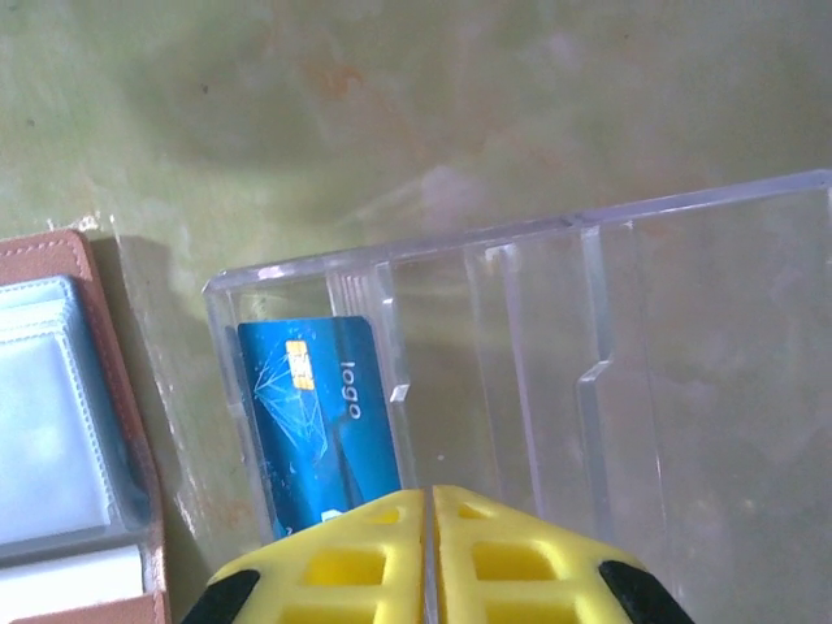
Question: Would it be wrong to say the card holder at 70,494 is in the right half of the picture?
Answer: yes

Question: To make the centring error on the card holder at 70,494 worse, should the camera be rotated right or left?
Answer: right

